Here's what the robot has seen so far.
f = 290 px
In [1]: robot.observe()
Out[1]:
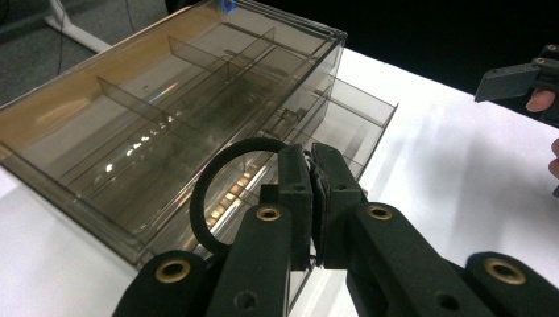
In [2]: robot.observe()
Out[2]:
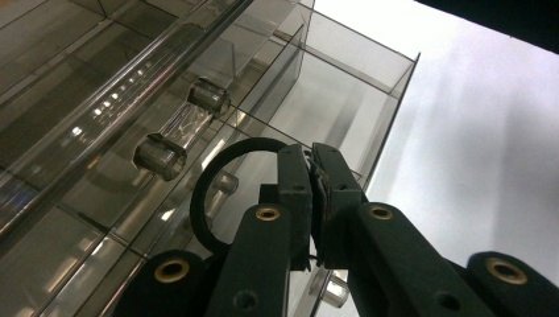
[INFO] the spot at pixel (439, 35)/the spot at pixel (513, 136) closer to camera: spot at pixel (513, 136)
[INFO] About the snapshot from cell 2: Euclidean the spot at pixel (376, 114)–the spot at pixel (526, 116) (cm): 12.7
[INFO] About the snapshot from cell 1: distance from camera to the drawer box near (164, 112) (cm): 19.5
